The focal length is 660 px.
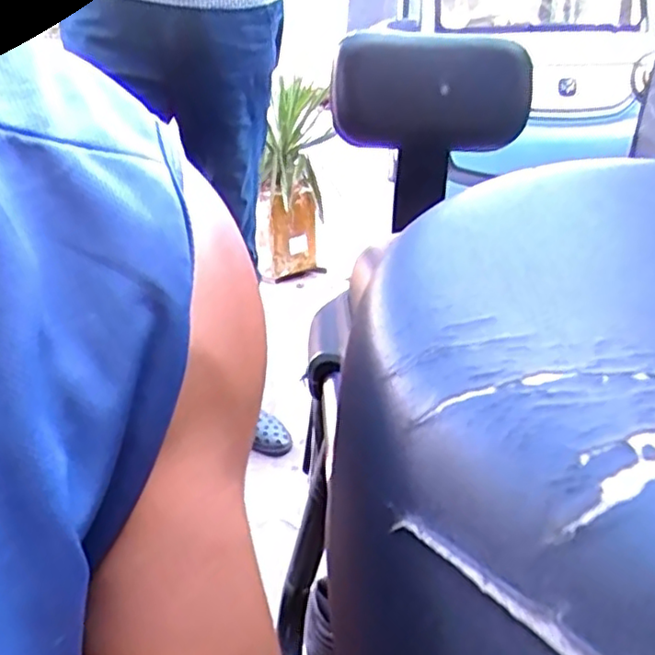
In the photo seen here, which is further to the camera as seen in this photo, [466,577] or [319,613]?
[319,613]

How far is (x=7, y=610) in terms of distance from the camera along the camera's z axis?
20.5 centimetres

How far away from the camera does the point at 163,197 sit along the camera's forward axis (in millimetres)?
226

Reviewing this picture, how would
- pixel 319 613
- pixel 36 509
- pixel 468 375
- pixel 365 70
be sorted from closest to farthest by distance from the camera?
1. pixel 468 375
2. pixel 36 509
3. pixel 319 613
4. pixel 365 70

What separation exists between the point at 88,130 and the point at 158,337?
7.4 cm

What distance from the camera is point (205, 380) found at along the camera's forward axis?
0.248 metres

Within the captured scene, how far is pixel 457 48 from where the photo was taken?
1.801 feet

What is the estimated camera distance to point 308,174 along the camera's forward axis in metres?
2.327

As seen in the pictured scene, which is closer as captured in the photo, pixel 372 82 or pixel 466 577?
pixel 466 577

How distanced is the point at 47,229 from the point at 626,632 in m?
0.196

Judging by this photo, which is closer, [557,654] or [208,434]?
[557,654]

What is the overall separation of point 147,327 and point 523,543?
0.152m

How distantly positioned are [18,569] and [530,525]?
17.0cm

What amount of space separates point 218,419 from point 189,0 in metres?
0.916

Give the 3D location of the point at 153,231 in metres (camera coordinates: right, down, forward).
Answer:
(-0.058, -0.032, 0.220)

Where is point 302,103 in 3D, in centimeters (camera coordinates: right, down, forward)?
(-8.7, -77.0, 227.9)

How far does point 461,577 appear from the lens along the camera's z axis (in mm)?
104

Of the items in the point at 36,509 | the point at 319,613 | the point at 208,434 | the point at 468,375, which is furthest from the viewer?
the point at 319,613

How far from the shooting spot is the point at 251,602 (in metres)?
0.269

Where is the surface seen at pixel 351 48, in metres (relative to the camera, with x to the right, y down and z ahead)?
(0.021, -0.236, 0.561)

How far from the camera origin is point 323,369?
0.496 m

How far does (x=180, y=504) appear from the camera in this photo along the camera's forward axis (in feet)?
0.813

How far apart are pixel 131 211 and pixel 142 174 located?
15 mm
